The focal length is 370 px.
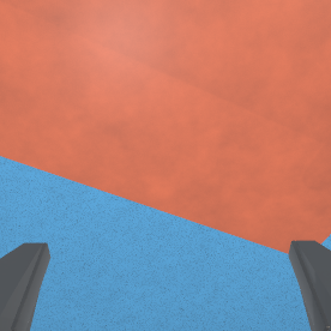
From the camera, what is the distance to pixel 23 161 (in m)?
0.452

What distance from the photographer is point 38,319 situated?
2.080m

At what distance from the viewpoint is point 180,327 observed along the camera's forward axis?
2154mm

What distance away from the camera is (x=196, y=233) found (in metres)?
1.745

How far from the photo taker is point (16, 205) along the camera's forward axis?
1.624 meters

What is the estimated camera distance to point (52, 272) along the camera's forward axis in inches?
73.63

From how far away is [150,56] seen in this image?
385 mm

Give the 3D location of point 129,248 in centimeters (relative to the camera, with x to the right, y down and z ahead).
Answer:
(-17.0, 39.7, 179.1)

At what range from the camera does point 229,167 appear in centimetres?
46.6

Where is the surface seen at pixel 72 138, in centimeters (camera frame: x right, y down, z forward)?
(-10.9, -3.2, 43.6)

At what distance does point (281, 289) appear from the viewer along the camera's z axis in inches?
78.42
